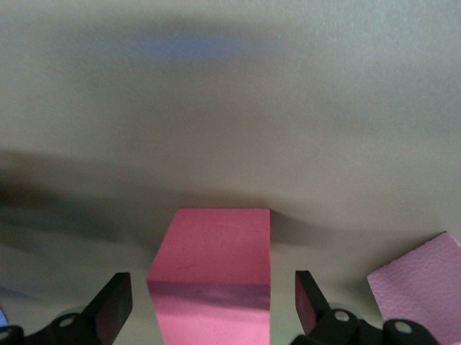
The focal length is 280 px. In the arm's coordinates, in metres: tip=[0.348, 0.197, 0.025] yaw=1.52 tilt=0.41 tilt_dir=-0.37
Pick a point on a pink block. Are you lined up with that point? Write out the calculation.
Pink block: pixel (209, 278)
Going straight down, the gripper lands at: (213, 274)
Gap right in the image: about 0.004 m
Gap up in the image: about 0.029 m
Image right, in the arm's axes = (cos(yaw), sin(yaw)) = (cos(1.52), sin(1.52)) = (0.051, 0.999)
Image up, in the arm's axes = (-sin(yaw), cos(yaw)) = (-0.999, 0.051)
Move = gap right * image right + gap up * image up = 0.004 * (0.051, 0.999) + 0.029 * (-0.999, 0.051) = (-0.029, 0.005) m
New position = tip + move = (0.348, 0.197) + (-0.029, 0.005) = (0.319, 0.202) m
Length of the move = sqrt((-0.029)^2 + 0.005^2) = 0.029 m
Lined up (within 0.02 m)? 0.029 >= 0.02, so no
